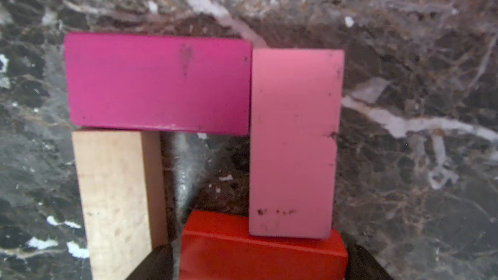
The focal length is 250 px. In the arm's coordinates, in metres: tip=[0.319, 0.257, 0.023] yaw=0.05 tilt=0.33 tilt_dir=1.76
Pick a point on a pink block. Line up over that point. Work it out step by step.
Pink block: at (297, 78)
Going straight down, the gripper lands at: (257, 257)
Offset right in the picture ≈ 0.013 m
Offset up in the picture ≈ 0.063 m
Picture right, in the arm's axes = (cos(yaw), sin(yaw)) = (cos(0.05), sin(0.05)) = (0.999, 0.050)
Picture up, in the arm's axes = (-sin(yaw), cos(yaw)) = (-0.050, 0.999)
Move = offset right × picture right + offset up × picture up = 0.013 × (0.999, 0.050) + 0.063 × (-0.050, 0.999) = (0.010, 0.064) m
New position = tip + move = (0.319, 0.257) + (0.010, 0.064) = (0.329, 0.321) m
Distance to move = √(0.010² + 0.064²) = 0.065 m
Lined up before the move (within 0.02 m)? 0.065 ≥ 0.02, so no
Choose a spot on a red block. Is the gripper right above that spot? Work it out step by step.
Red block: at (243, 273)
Going straight down, the gripper lands at: (257, 257)
Offset right in the picture ≈ -0.004 m
Offset up in the picture ≈ -0.002 m
Picture right, in the arm's axes = (cos(yaw), sin(yaw)) = (cos(0.05), sin(0.05)) = (0.999, 0.050)
Picture up, in the arm's axes = (-sin(yaw), cos(yaw)) = (-0.050, 0.999)
Move = offset right × picture right + offset up × picture up = -0.004 × (0.999, 0.050) + (-0.002) × (-0.050, 0.999) = (-0.004, -0.002) m
New position = tip + move = (0.319, 0.257) + (-0.004, -0.002) = (0.315, 0.255) m
Distance to move = √((-0.004)² + (-0.002)²) = 0.004 m
Lined up (within 0.02 m)? 0.004 < 0.02, so yes
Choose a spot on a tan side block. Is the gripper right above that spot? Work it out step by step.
Tan side block: at (118, 158)
Going straight down, the gripper lands at: (257, 257)
Offset right in the picture ≈ -0.047 m
Offset up in the picture ≈ 0.038 m
Picture right, in the arm's axes = (cos(yaw), sin(yaw)) = (cos(0.05), sin(0.05)) = (0.999, 0.050)
Picture up, in the arm's axes = (-sin(yaw), cos(yaw)) = (-0.050, 0.999)
Move = offset right × picture right + offset up × picture up = -0.047 × (0.999, 0.050) + 0.038 × (-0.050, 0.999) = (-0.049, 0.036) m
New position = tip + move = (0.319, 0.257) + (-0.049, 0.036) = (0.270, 0.293) m
Distance to move = √((-0.049)² + 0.036²) = 0.061 m
Lined up (within 0.02 m)? 0.061 ≥ 0.02, so no
